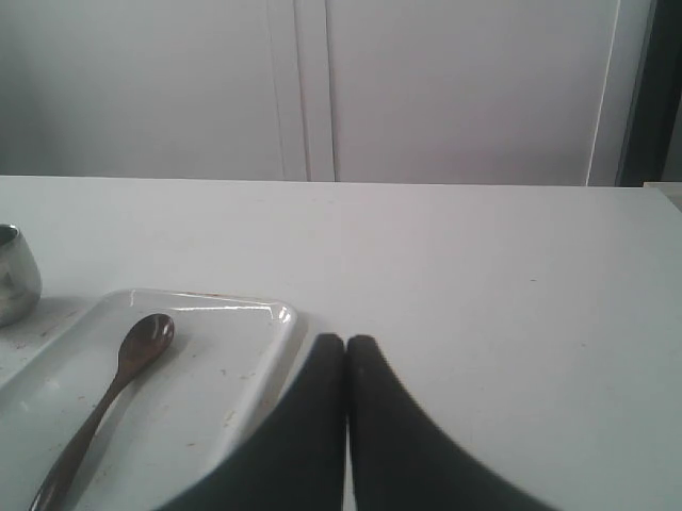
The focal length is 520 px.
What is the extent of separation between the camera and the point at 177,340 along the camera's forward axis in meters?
0.461

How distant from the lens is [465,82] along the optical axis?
42.32 inches

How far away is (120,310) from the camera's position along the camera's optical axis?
507 mm

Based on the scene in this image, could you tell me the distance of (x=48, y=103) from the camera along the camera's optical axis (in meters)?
1.287

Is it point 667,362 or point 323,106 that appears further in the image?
point 323,106

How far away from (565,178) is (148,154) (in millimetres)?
963

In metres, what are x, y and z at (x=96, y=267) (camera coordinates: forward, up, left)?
(0.589, -0.041, 0.271)

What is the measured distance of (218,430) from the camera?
36.6 centimetres

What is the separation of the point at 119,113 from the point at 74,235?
68.0 centimetres

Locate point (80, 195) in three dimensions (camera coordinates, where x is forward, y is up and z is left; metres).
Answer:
(0.800, 0.054, 0.392)

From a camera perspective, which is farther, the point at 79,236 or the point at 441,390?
the point at 79,236

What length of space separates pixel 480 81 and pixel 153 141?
762 millimetres

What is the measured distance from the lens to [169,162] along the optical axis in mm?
1287

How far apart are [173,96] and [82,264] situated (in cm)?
70.8

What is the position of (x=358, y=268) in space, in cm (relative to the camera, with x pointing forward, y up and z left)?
(56.3, -4.1, -2.0)

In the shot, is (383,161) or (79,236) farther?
(383,161)

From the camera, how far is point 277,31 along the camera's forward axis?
3.605 ft

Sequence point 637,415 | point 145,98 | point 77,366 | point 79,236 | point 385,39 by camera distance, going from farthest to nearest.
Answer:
point 145,98
point 385,39
point 79,236
point 77,366
point 637,415

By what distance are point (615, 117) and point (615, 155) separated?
3.17 inches

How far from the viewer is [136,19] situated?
3.769 feet

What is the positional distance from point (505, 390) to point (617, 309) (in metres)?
0.162

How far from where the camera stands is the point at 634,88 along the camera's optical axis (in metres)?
1.027

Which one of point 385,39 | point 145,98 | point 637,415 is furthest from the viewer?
point 145,98
